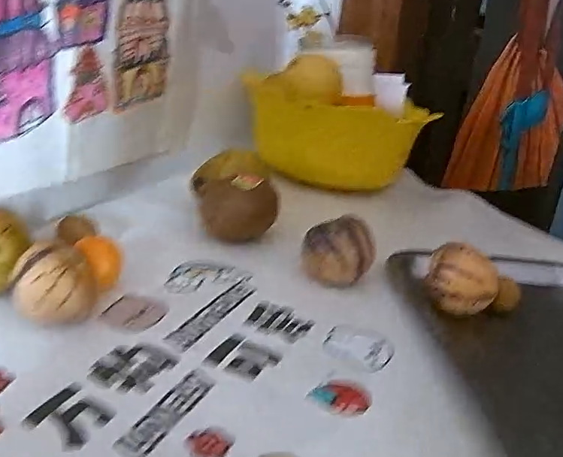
[request] Is pixel (404, 332) farther from the camera than pixel (488, 192), or is it the other way around?
[reply] pixel (488, 192)
[request] Which of pixel (309, 252) and pixel (374, 452) is at the greater distance from the camera?
[reply] pixel (309, 252)
[request] How far is pixel (73, 57) from where the picture was taken, in m?
[reply] about 0.367m
[request] Depth of pixel (322, 227) from the viewer, in m?
[reply] about 0.373m
[request] Estimate depth: pixel (403, 210). In m, please.
[reply] about 0.574m
[request] Find the distance between pixel (404, 332) and pixel (488, 192). In m, please.
[reply] about 0.912m
